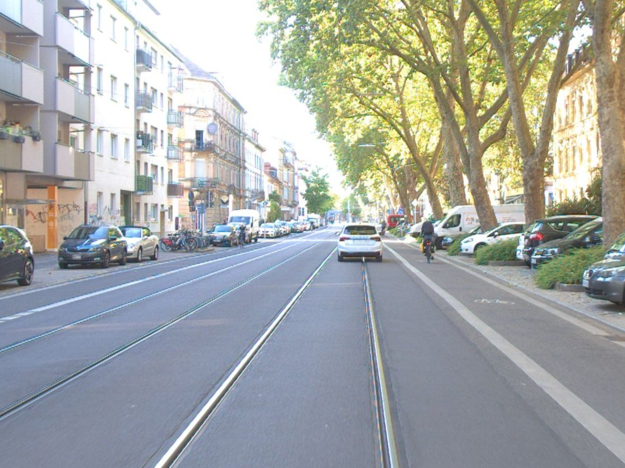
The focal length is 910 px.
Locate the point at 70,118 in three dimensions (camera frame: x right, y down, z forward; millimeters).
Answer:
(-12062, -5497, 46128)

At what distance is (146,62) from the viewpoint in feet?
201

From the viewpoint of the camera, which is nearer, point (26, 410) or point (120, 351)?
point (26, 410)

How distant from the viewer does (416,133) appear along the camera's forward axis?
69.5m

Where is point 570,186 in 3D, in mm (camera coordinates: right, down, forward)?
(20821, -3643, 71776)

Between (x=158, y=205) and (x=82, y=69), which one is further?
(x=158, y=205)

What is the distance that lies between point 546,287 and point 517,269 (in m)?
6.69

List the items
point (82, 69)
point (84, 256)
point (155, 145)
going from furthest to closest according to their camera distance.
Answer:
1. point (155, 145)
2. point (82, 69)
3. point (84, 256)

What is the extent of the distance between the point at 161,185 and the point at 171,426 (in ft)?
210

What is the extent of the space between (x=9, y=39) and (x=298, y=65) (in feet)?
59.8

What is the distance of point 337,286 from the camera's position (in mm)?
20241

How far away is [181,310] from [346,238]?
1876 centimetres

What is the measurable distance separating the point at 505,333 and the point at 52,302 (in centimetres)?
967

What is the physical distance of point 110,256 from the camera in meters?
32.8

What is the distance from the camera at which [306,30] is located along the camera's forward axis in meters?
44.5

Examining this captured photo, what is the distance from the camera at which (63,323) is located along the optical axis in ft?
45.4

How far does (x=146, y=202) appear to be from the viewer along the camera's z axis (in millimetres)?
65212

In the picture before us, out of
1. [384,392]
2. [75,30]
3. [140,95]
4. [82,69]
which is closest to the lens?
[384,392]

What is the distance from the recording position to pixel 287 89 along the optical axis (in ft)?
207

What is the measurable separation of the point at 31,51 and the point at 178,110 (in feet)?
120

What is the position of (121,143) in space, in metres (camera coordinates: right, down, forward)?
(-11.87, -5.42, 57.47)

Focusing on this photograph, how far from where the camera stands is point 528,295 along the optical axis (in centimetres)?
1923

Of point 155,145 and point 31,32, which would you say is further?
point 155,145
